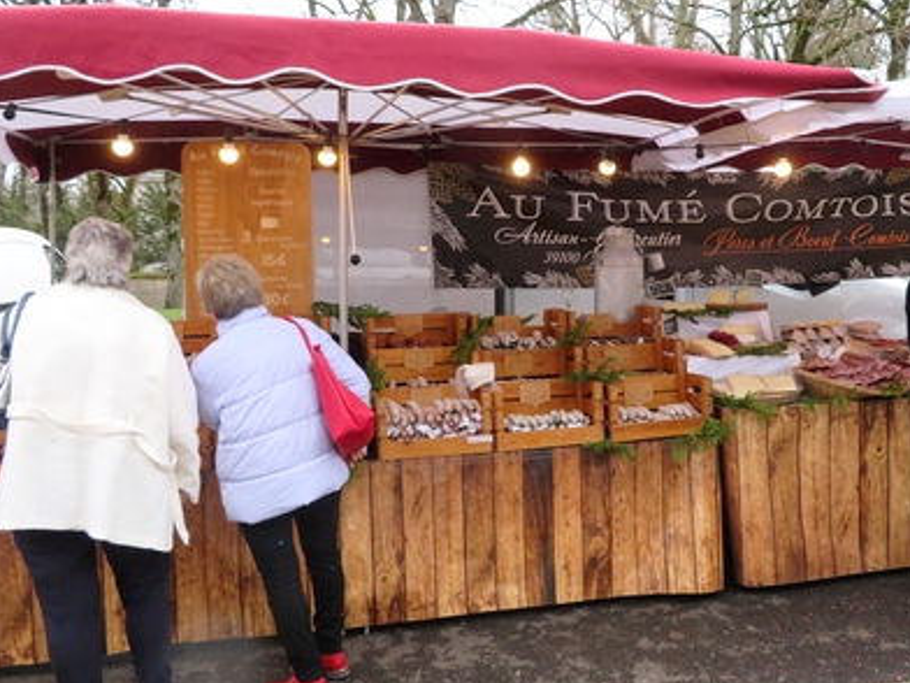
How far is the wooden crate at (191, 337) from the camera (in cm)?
451.6
